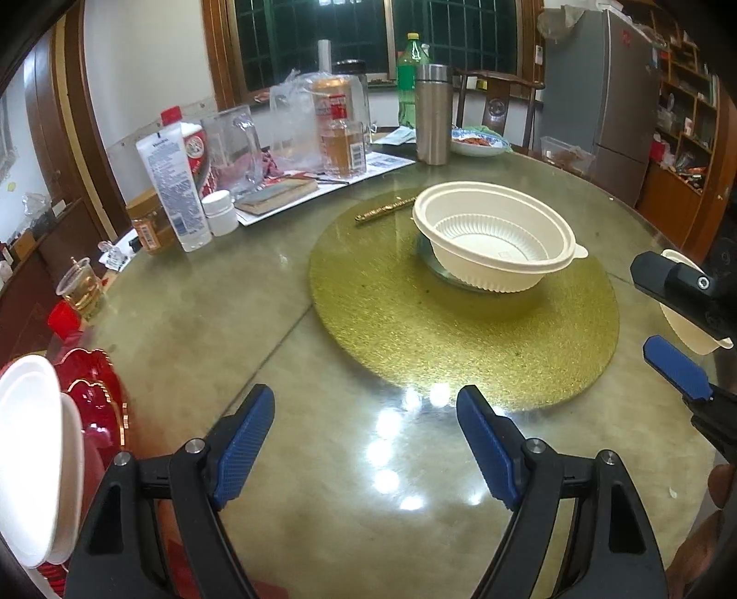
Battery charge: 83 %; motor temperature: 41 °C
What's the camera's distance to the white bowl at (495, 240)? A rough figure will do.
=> The camera is 0.26 m from the white bowl at (495, 240).
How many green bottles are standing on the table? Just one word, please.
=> One
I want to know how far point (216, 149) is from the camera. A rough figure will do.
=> Depth: 0.32 m.
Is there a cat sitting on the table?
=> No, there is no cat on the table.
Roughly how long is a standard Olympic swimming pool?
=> About 50 metres
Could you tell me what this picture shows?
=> A gripper with blue pads reaches over a shiny dining table that has a gold turntable, a pale bowl and a clutter of bottles and containers at the back.
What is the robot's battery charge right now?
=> 83 %
